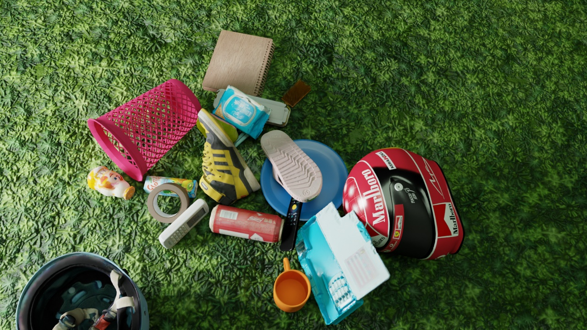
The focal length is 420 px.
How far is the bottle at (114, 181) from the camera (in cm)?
102.1
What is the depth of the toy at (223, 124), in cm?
107.3
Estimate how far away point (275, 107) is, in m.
1.126
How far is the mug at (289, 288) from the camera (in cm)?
92.6
